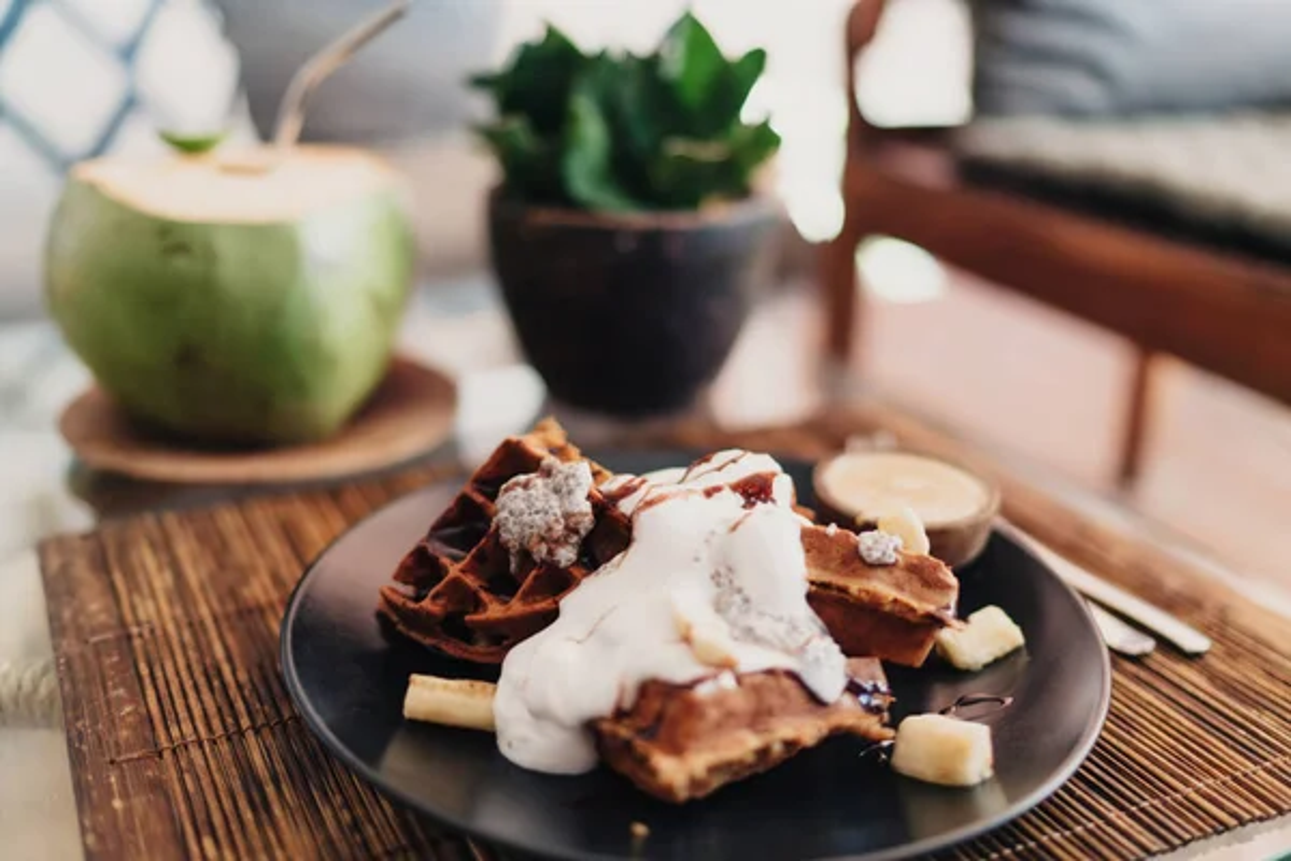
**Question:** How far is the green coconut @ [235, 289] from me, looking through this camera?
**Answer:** about 30.7 inches

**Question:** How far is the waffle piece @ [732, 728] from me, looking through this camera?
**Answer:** about 22.5 inches

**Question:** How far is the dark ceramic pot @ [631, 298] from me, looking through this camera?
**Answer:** about 33.2 inches

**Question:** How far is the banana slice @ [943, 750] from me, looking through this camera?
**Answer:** about 22.8 inches

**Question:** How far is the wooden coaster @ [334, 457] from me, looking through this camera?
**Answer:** about 32.2 inches

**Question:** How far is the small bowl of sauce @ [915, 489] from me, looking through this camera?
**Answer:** about 28.3 inches

